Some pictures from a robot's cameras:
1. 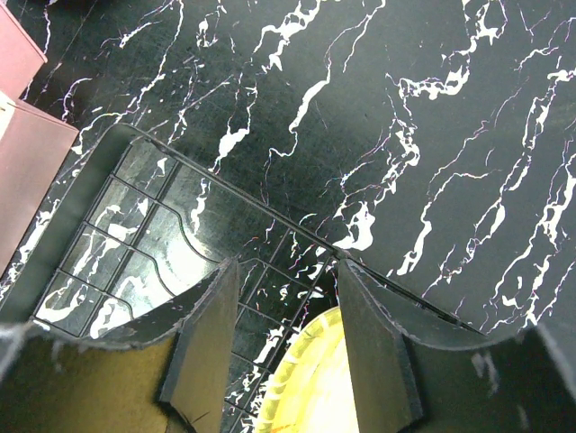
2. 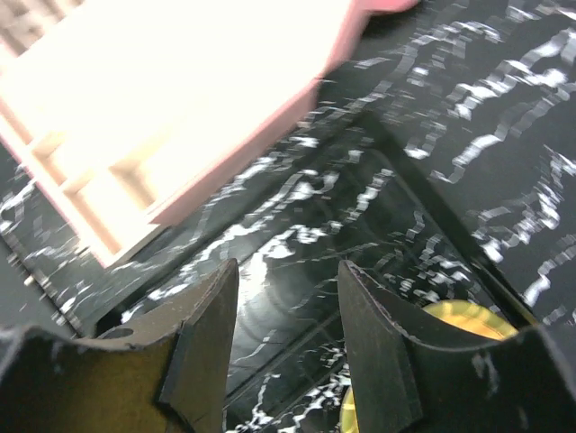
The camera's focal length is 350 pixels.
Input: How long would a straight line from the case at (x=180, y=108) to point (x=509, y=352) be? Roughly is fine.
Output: About 278 mm apart.
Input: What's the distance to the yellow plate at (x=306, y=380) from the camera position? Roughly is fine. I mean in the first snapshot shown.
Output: The yellow plate at (x=306, y=380) sits about 251 mm away.
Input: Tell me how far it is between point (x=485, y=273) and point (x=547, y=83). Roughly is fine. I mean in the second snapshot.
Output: I'd say 197 mm.
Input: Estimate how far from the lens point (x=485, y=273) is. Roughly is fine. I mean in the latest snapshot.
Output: Around 337 mm.
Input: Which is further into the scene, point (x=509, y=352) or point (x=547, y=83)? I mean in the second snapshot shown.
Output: Probably point (x=547, y=83).
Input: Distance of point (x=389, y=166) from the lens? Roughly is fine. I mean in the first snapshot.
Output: The camera is 290 mm from point (x=389, y=166).
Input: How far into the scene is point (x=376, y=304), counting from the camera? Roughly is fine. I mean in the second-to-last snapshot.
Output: It's 94 mm away.
